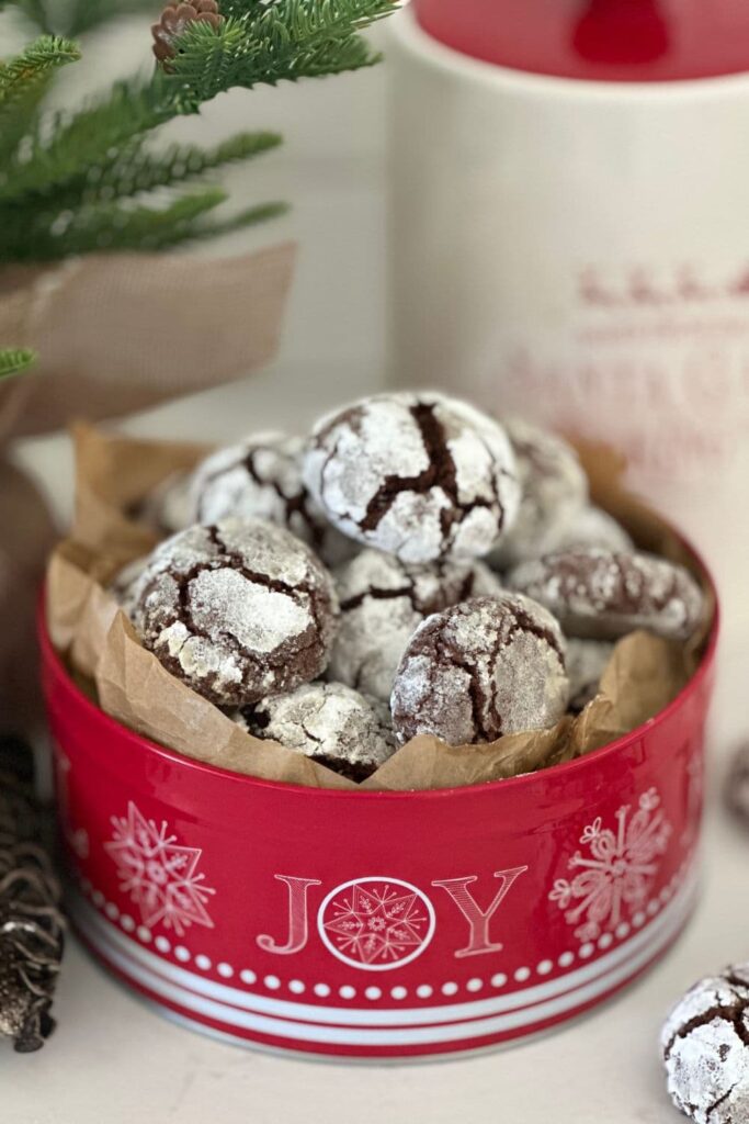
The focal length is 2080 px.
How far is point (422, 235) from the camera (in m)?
0.591
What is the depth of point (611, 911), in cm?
49.1
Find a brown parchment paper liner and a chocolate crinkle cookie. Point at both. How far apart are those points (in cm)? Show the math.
Brown parchment paper liner: at (253, 756), depth ≈ 45.7 cm
Chocolate crinkle cookie: at (415, 476), depth ≈ 48.6 cm
Offset across the image ≈ 7.2 cm
Depth offset = 48.6 − 45.7 = 2.9 cm
Total distance = √(offset across the image² + depth offset²) = √(7.2² + 2.9²) = 7.8 cm
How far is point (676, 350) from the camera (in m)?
0.567
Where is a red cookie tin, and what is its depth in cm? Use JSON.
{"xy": [378, 885], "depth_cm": 46.1}
